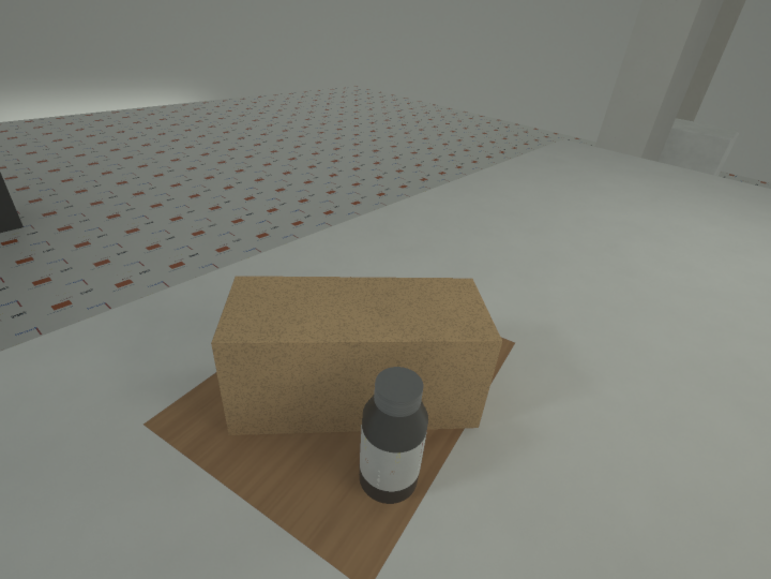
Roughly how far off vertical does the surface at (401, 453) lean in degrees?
0

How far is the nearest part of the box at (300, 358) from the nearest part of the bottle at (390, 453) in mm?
18

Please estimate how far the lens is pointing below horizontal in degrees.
33

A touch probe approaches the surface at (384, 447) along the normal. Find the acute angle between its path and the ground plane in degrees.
1

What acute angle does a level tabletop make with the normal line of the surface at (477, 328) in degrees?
90

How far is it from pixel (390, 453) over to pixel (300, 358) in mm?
88

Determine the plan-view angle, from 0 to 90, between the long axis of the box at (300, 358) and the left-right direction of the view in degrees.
5

